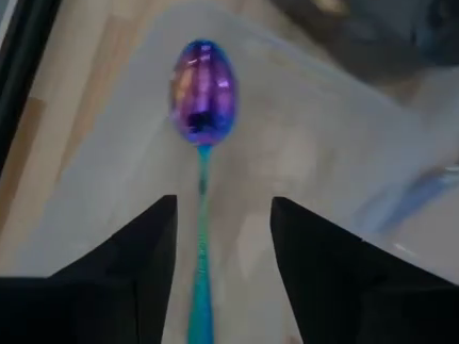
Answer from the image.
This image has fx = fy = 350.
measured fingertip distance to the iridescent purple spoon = 10 centimeters.
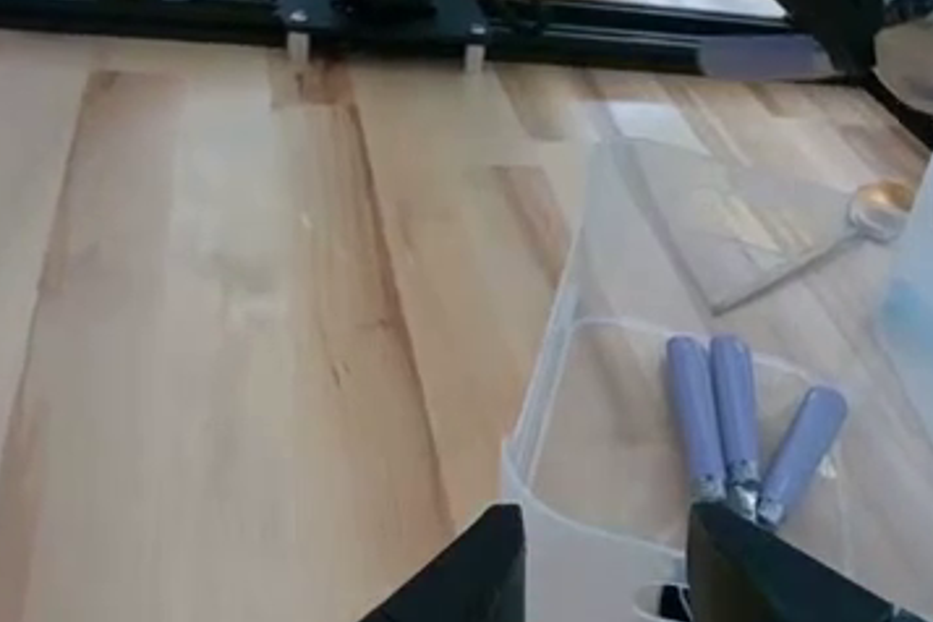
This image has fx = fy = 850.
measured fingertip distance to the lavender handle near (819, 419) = 25 centimeters.
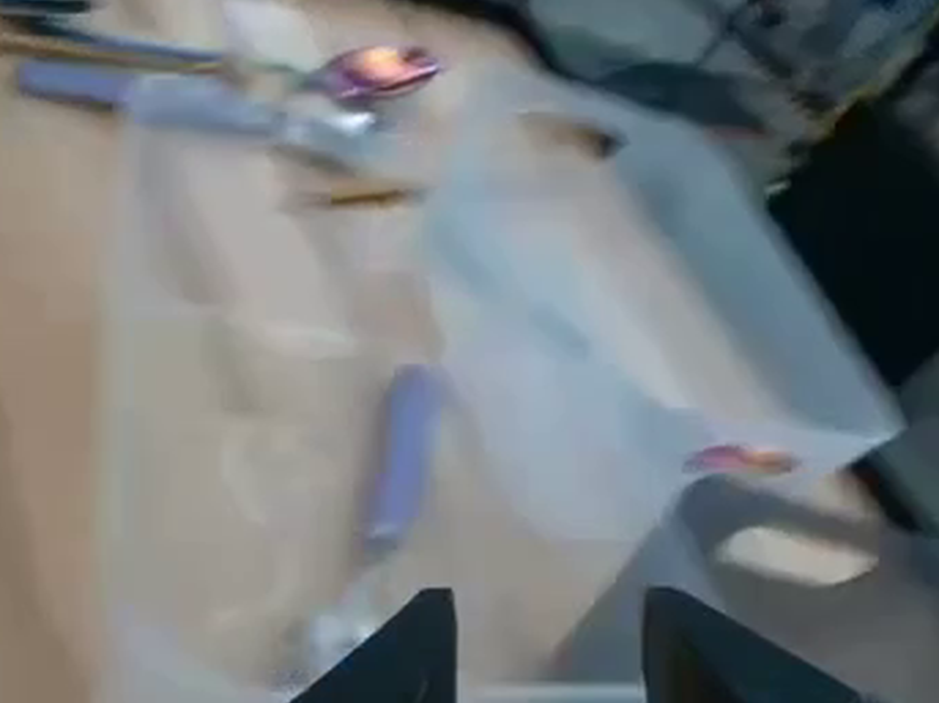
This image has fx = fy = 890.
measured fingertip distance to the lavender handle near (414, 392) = 24 centimeters.
